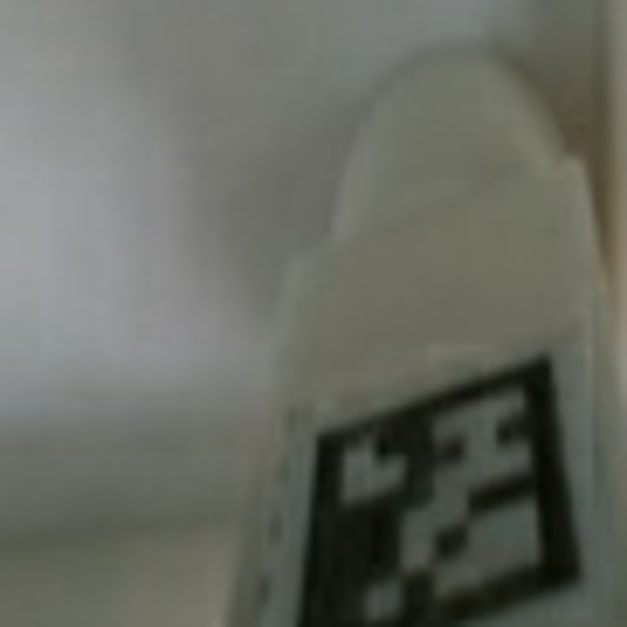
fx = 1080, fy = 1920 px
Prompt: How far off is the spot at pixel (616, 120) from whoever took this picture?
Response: Approx. 12.0 cm.

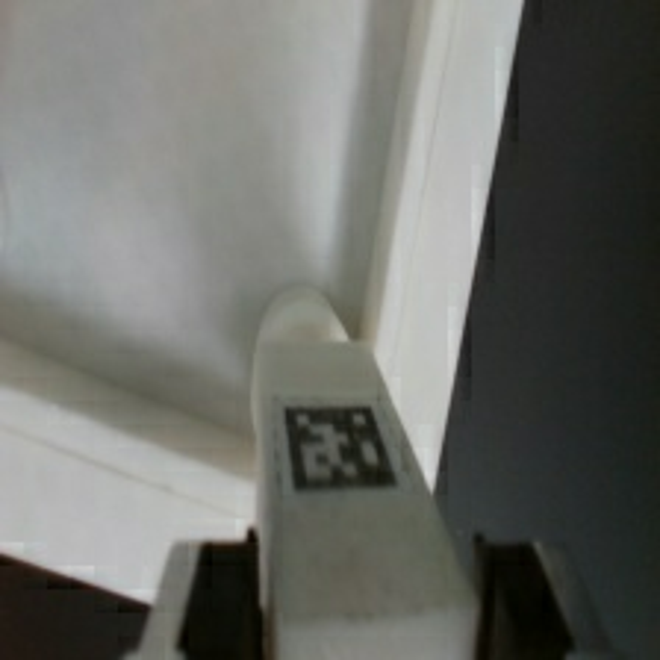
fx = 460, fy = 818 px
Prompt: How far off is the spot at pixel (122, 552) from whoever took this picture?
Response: Approx. 13.5 cm.

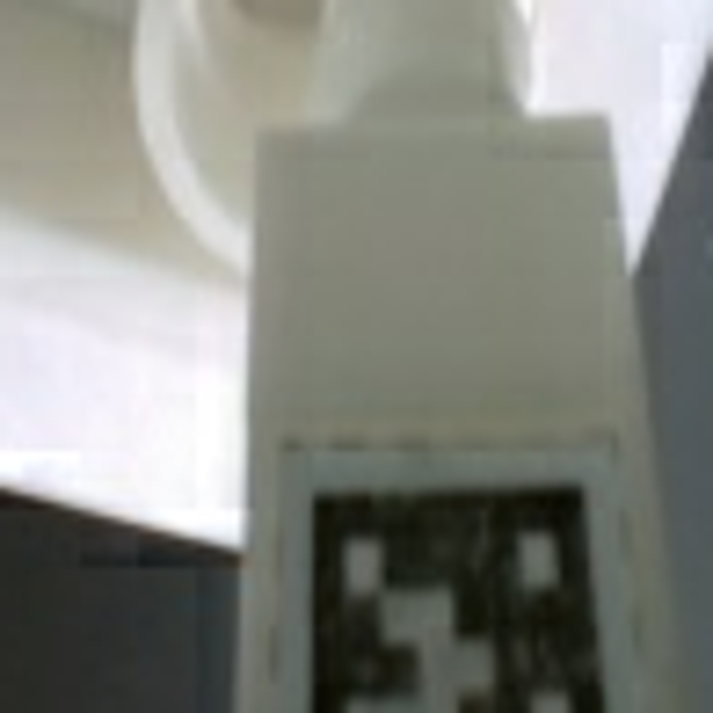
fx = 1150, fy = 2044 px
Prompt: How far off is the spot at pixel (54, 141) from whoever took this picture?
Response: Approx. 14.2 cm.

